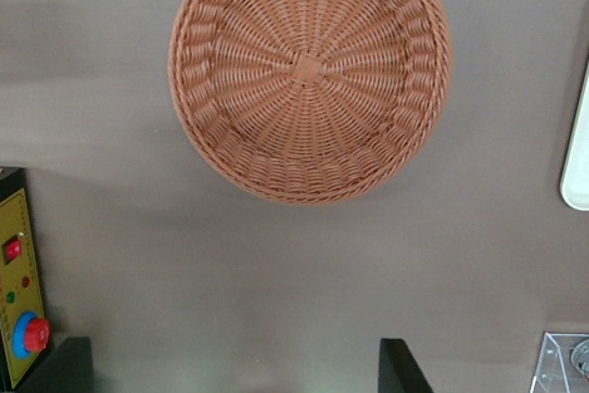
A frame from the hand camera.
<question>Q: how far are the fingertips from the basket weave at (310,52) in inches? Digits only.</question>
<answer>16.9</answer>
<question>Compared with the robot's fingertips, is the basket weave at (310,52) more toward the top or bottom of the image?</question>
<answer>top</answer>
